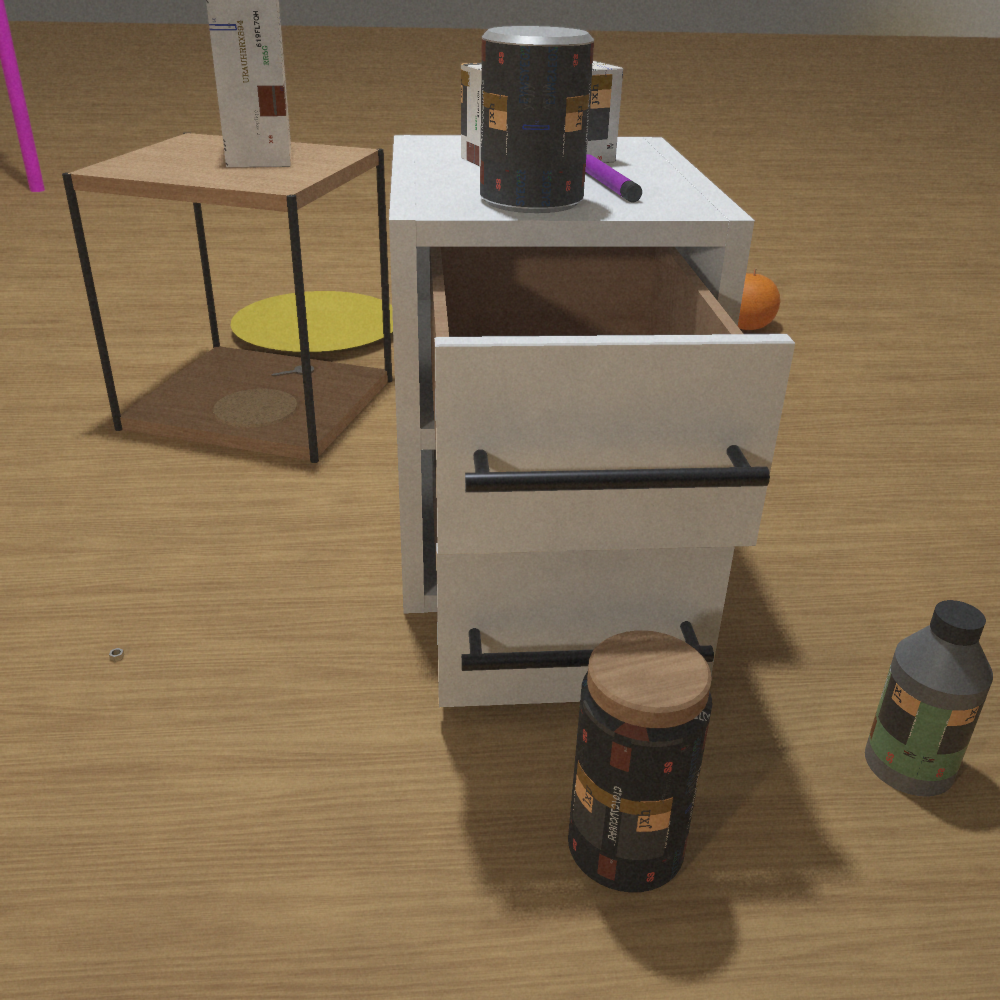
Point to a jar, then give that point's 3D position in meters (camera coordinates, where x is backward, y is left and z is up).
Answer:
(638,759), at (-0.519, -0.075, -0.140)

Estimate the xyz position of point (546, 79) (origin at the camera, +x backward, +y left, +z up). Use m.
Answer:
(-0.615, -0.030, 0.268)

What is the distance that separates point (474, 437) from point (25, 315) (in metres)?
1.085

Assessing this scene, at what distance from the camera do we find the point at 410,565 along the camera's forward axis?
2.574ft

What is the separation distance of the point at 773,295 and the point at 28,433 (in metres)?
0.968

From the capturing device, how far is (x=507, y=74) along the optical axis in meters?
0.618

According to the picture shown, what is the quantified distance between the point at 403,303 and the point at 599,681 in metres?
0.302

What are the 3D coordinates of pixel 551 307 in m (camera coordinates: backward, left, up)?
(-0.803, -0.043, 0.161)

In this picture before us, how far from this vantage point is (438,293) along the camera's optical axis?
65.2 centimetres

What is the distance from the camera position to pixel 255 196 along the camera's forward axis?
894mm

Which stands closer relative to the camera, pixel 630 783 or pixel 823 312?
pixel 630 783

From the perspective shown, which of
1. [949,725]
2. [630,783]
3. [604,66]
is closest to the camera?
[630,783]

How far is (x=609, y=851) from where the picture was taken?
1.846 ft

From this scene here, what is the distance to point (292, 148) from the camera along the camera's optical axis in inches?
41.61

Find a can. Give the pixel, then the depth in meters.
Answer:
[534, 117], 0.627 meters

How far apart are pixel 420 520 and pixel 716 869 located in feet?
1.095

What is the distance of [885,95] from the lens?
10.839ft

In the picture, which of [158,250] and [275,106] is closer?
[275,106]

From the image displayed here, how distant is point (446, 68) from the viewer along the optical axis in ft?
11.878
